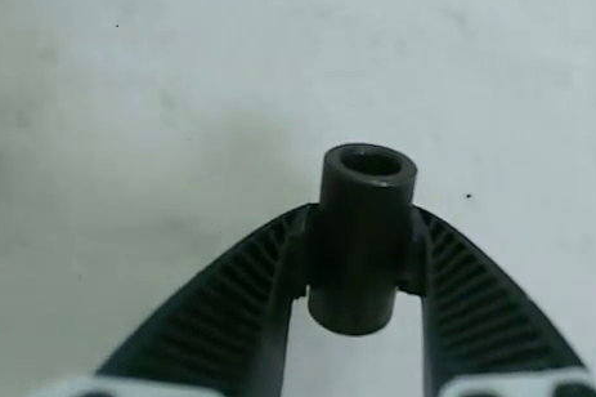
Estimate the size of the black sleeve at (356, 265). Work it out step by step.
True size ≈ 4.1 cm
Edge pixels: (345, 335), (375, 145)
Size in the image = sqrt((375 - 345)^2 + (335 - 145)^2) = 192 px
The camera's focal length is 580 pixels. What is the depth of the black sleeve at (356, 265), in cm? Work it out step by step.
Depth = focal length * true size / size in the image = 580 * 4.1 / 192 = 12.4 cm
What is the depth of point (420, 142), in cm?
17.1
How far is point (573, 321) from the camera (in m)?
0.17
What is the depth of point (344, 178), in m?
0.11
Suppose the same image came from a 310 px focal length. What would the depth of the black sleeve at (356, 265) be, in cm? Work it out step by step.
Depth = focal length * true size / size in the image = 310 * 4.1 / 192 = 6.6 cm
